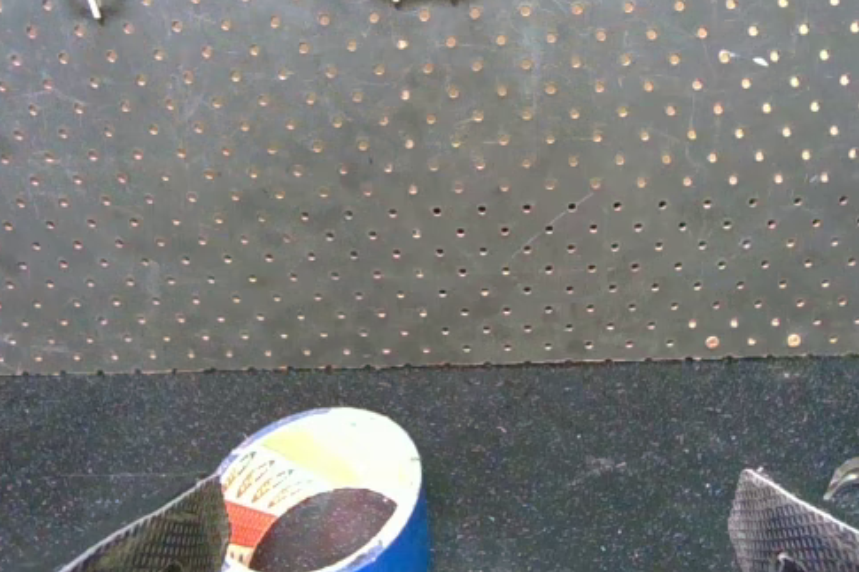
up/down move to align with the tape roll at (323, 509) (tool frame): Down 14.7 centimeters
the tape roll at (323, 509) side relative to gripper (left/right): Left
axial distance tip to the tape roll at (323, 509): 12.5 centimeters
